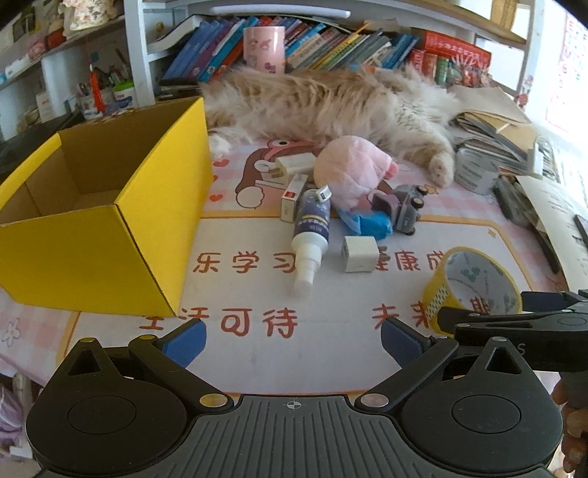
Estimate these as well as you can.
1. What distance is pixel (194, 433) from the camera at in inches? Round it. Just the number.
2
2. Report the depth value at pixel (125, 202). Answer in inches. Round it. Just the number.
5
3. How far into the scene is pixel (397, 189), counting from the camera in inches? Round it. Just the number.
11
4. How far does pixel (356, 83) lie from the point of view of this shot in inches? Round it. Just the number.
16
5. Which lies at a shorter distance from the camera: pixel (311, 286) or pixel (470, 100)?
pixel (311, 286)
